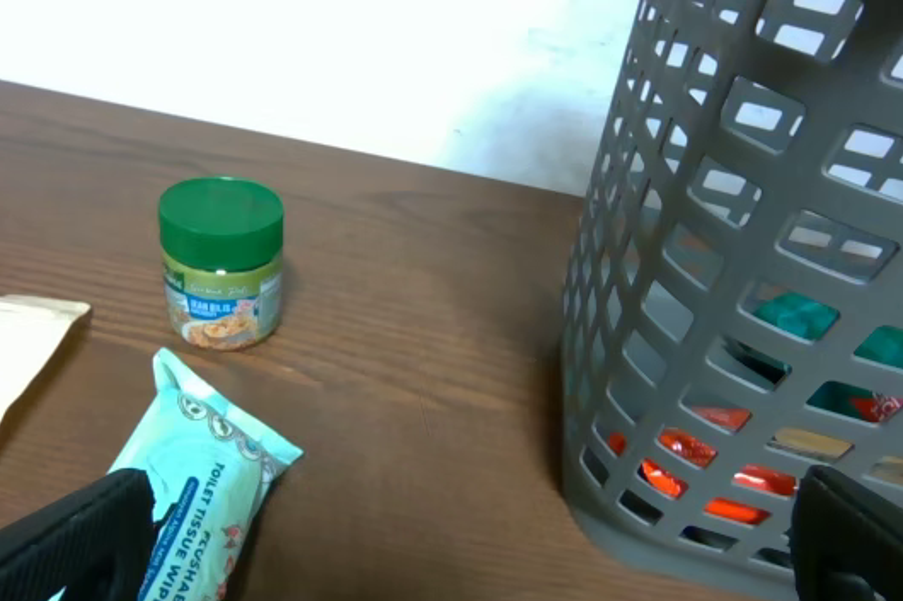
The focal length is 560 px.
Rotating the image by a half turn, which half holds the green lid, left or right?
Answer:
Right.
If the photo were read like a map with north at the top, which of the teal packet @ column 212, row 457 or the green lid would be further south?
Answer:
The teal packet.
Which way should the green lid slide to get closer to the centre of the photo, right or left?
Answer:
Right.
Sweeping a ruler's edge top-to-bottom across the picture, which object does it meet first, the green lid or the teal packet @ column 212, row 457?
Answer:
The green lid.
